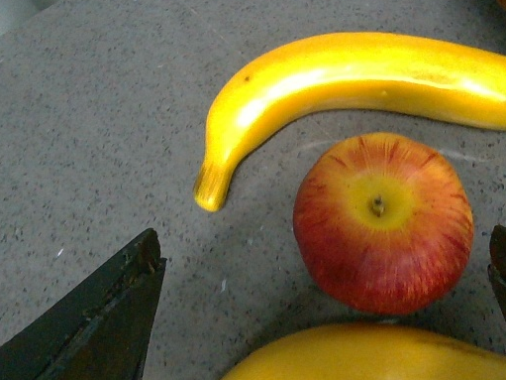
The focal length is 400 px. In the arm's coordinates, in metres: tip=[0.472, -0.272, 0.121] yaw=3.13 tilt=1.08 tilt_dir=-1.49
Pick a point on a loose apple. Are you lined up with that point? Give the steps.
Loose apple: pixel (382, 223)
Where the gripper would land, going straight down: (322, 274)
Offset right in the image ≈ 0.022 m
Offset up in the image ≈ 0.016 m
Image right, in the arm's axes = (cos(yaw), sin(yaw)) = (cos(3.13), sin(3.13)) = (-1.000, 0.012)
Image up, in the arm's axes = (-sin(yaw), cos(yaw)) = (-0.012, -1.000)
Move = offset right · image right + offset up · image up = 0.022 · (-1.000, 0.012) + 0.016 · (-0.012, -1.000) = (-0.022, -0.016) m
New position = tip + move = (0.472, -0.272) + (-0.022, -0.016) = (0.450, -0.288) m
Distance to move = √((-0.022)² + (-0.016)²) = 0.027 m
Lined up (within 0.02 m)? 0.027 ≥ 0.02, so no
